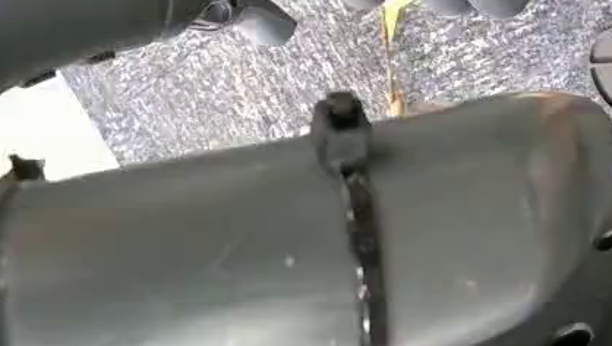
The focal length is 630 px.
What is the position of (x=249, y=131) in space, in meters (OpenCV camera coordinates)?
(-0.080, -0.062, 0.940)

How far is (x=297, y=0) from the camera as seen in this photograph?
78.9 cm

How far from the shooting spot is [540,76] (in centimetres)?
65.5

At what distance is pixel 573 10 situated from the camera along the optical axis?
1.983 ft

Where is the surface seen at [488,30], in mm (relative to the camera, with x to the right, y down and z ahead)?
(200, -156, 667)

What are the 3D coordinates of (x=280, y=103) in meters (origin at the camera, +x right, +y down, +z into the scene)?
(-0.033, -0.097, 0.883)

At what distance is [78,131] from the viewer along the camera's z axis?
1.142 m

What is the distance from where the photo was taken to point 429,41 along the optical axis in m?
0.713

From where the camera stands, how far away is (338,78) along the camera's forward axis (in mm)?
807

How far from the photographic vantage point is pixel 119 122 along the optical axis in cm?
110.3

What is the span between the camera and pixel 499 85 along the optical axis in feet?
2.256

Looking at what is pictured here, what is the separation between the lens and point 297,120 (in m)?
0.876
